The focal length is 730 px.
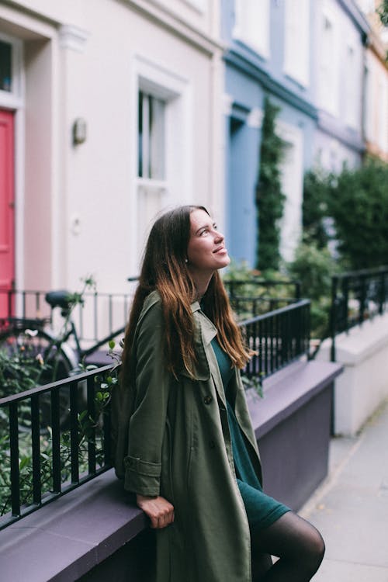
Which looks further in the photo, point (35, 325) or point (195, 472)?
point (35, 325)

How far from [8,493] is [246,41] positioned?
925cm

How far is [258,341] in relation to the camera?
435 centimetres

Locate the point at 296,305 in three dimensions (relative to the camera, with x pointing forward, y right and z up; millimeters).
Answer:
(5012, 702, -99)

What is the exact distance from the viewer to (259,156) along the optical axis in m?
12.3

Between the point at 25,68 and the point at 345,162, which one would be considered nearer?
the point at 25,68

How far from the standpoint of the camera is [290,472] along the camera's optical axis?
173 inches

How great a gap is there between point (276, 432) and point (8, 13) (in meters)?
4.27

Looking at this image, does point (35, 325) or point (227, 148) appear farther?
point (227, 148)

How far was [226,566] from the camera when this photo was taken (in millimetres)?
2447

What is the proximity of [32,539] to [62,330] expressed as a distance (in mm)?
3397

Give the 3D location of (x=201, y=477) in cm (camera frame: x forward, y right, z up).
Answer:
(245, 2, -63)

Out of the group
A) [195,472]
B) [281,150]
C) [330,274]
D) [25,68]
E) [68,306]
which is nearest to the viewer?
[195,472]

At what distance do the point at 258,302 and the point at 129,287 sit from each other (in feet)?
4.79

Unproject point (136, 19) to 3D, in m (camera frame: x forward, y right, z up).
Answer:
(8.05, -0.64, 3.01)

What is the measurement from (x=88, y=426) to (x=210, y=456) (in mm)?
534

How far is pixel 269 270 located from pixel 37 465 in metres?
8.61

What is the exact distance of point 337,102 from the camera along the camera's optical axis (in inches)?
695

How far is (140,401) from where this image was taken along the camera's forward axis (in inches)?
98.2

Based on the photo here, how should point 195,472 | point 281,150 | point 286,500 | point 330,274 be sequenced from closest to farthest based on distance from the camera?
1. point 195,472
2. point 286,500
3. point 330,274
4. point 281,150

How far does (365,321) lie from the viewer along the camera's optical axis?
787 centimetres

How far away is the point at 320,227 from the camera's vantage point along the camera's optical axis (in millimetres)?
14281

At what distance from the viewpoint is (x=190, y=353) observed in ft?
8.20
